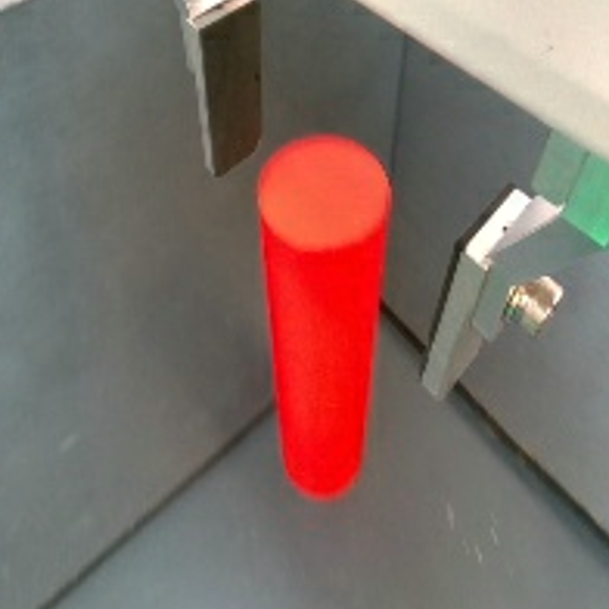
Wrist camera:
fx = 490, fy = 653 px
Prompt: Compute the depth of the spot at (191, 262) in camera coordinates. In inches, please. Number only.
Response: 11.2

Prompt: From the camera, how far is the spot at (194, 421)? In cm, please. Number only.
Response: 28.4

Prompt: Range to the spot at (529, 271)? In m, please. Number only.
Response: 0.102

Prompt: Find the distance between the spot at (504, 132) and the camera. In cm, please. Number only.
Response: 31.0

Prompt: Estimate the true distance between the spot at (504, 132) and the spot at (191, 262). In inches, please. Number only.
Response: 8.0

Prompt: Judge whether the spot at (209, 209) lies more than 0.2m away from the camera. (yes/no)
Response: yes

